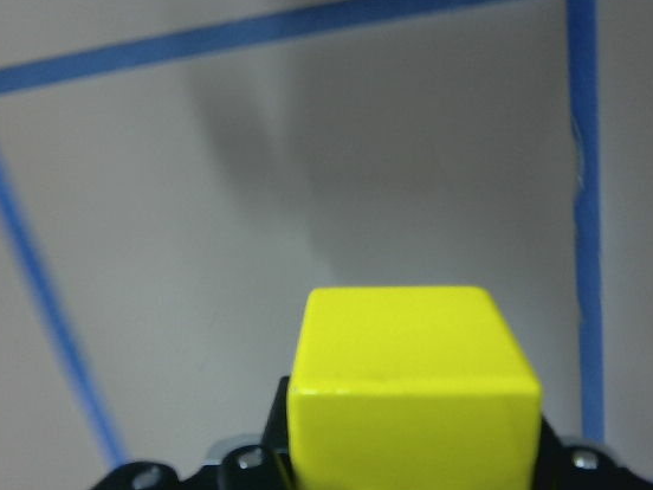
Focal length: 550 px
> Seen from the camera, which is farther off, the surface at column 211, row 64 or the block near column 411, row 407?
the surface at column 211, row 64
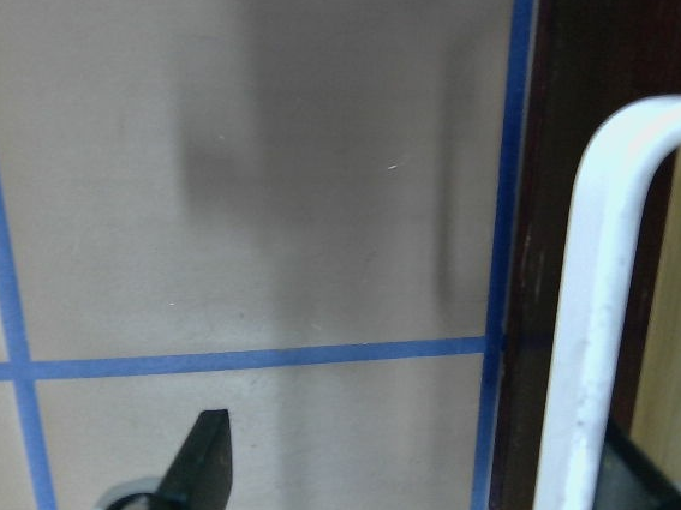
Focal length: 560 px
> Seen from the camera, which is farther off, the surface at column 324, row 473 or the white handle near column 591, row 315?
the surface at column 324, row 473
